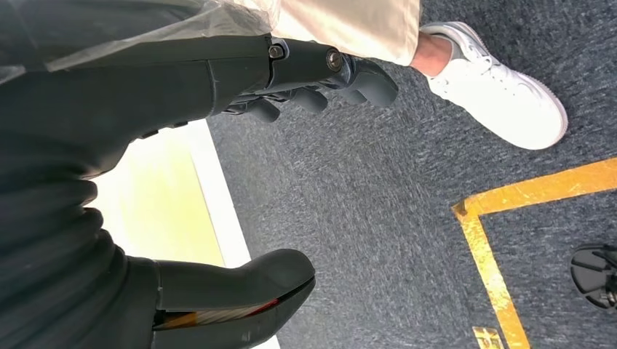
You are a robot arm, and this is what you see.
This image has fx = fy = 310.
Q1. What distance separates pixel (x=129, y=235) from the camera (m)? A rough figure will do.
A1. I'd estimate 1.14 m.

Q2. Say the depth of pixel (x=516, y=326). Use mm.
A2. 570 mm from the camera.

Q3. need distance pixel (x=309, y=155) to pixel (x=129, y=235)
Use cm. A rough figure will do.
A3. That's roughly 75 cm.

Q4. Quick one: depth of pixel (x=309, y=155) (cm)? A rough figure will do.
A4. I'd estimate 93 cm.

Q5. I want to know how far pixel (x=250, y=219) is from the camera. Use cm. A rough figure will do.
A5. 131 cm from the camera.

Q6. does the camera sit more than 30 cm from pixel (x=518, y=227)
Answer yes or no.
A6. yes

